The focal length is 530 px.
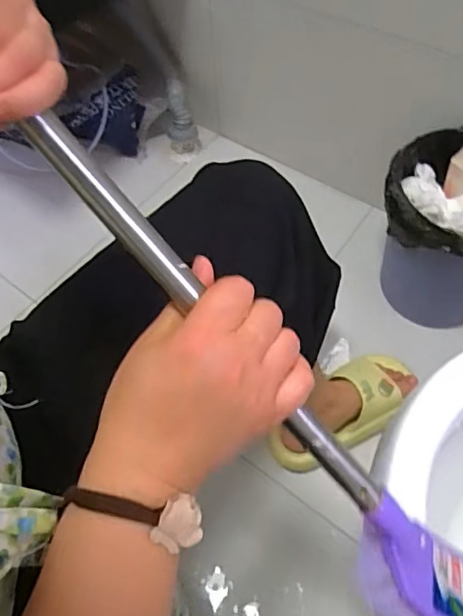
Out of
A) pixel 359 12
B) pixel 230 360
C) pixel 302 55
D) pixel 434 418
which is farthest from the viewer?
pixel 302 55

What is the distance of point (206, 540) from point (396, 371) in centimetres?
37.7

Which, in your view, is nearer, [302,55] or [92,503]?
[92,503]

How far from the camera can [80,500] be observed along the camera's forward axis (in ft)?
0.879

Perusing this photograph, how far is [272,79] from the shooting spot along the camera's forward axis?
100.4 centimetres

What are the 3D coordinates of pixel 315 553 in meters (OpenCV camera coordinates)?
(0.117, 0.328, 0.781)

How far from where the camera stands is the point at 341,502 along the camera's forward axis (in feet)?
2.615

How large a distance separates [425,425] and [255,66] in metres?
0.814

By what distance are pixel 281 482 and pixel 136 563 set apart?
60.0 centimetres

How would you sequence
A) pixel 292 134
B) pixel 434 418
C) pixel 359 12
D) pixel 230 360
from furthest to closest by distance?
pixel 292 134 → pixel 359 12 → pixel 434 418 → pixel 230 360

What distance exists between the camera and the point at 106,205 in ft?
0.877

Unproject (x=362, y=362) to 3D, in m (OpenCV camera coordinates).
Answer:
(0.212, 0.080, 0.865)

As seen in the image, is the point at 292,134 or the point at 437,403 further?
the point at 292,134

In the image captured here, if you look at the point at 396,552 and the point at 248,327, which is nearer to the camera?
the point at 248,327

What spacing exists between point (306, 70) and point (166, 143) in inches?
15.64

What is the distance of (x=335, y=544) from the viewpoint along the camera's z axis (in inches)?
30.69

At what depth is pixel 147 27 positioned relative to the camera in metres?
1.063

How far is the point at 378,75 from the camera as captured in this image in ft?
2.912

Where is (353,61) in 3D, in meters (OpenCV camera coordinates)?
(0.216, -0.438, 0.869)

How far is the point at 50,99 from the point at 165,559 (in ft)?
0.734

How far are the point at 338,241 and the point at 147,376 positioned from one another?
2.842ft

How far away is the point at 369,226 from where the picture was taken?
106.8 centimetres

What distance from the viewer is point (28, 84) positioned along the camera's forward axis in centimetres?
23.7
